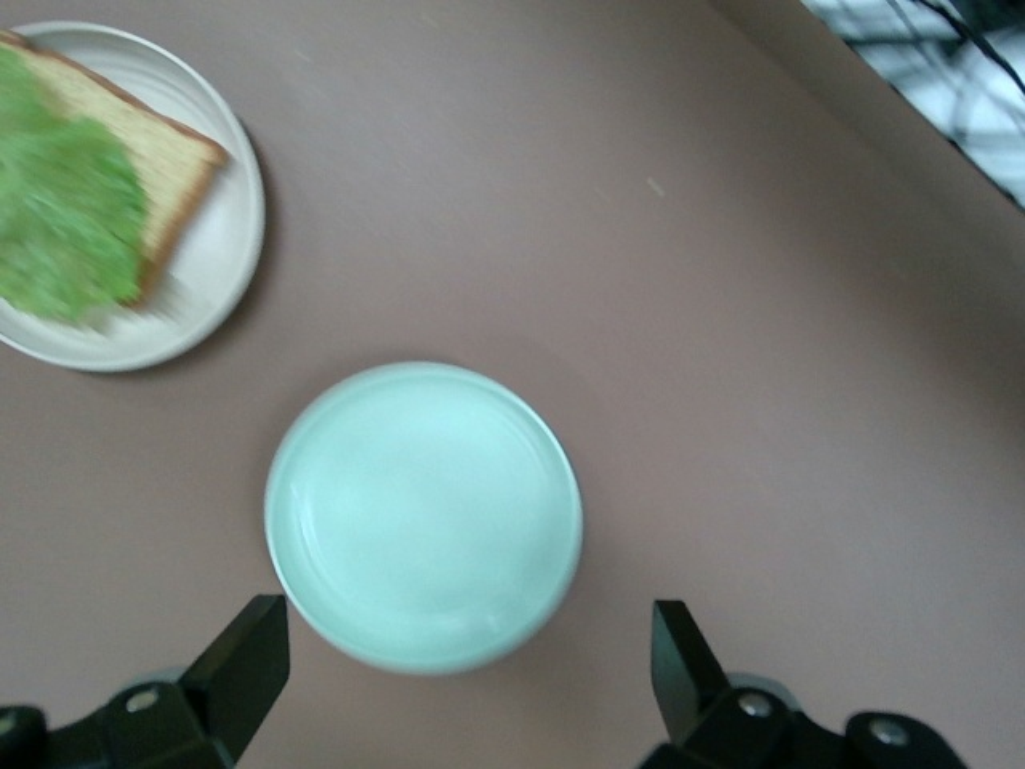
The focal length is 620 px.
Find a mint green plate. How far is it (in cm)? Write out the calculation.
Position in the image: (425, 521)
Endpoints: (352, 376), (493, 659)
Size in pixels = √((493 − 352)² + (659 − 376)²) = 316 px
Actual size ≈ 20.7 cm
Distance = focal length × actual size / size in pixels = 620 × 20.7 / 316 = 40.6 cm
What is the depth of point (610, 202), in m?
0.405
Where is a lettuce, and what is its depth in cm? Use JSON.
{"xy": [72, 199], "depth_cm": 34.4}
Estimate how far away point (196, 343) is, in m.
0.401
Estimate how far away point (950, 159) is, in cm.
41.3
